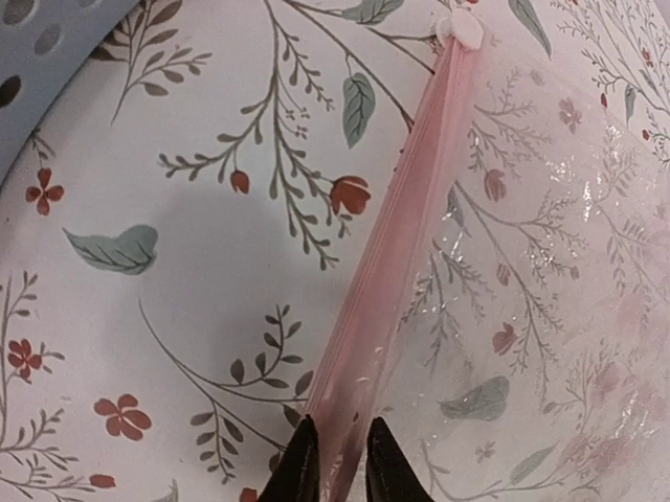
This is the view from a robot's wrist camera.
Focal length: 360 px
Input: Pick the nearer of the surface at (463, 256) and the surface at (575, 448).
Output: the surface at (463, 256)
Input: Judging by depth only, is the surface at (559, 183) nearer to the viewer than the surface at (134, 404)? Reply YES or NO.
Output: NO
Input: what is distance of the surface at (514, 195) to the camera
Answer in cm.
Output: around 11.6 centimeters
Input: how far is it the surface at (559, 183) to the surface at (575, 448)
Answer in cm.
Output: around 14.0 centimeters
